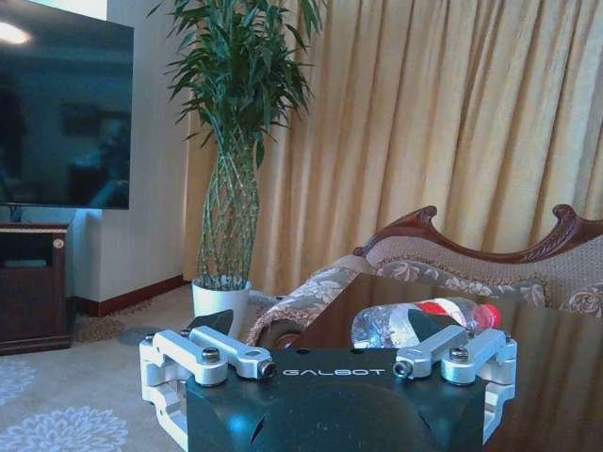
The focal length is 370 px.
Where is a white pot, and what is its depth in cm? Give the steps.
Position in the image: (208, 301)
Edge pixels: (194, 307), (245, 309)
Size in pixels = √((245 − 194)² + (309 − 307)²) = 51 px
Actual size ≈ 27.3 cm
Distance = focal length × actual size / size in pixels = 370 × 27.3 / 51 = 198.1 cm
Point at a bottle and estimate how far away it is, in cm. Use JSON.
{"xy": [380, 327], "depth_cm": 36.4}
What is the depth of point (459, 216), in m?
2.27
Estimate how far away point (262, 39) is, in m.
1.81
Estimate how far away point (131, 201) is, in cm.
236.3
